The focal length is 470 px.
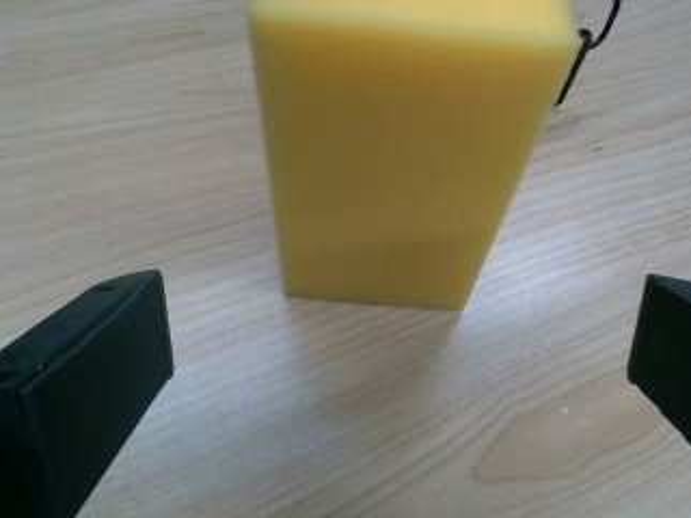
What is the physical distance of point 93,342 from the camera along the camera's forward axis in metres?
0.07

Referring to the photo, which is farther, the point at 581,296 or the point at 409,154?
the point at 581,296

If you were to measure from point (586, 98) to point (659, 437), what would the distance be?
18.9 centimetres

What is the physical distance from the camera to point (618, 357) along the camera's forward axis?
17.3cm

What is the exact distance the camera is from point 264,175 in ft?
0.72

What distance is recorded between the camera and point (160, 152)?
0.23 meters

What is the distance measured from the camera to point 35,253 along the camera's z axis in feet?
0.62

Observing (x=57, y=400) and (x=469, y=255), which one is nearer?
(x=57, y=400)

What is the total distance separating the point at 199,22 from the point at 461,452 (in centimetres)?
28.6

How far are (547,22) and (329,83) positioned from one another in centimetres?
4.8

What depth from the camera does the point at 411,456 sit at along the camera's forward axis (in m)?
0.15

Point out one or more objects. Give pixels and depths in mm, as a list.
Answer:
- yellow sponge (407,152): 120 mm

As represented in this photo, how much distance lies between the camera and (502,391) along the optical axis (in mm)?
164

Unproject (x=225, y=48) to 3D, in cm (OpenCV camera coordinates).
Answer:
(-7.1, -12.5, 27.9)

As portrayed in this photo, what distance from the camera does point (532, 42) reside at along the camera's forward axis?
96 millimetres

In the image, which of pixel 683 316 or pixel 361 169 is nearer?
pixel 683 316

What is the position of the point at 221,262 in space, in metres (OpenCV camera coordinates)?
(-0.050, 0.001, 0.191)

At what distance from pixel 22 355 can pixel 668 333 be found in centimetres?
10.2
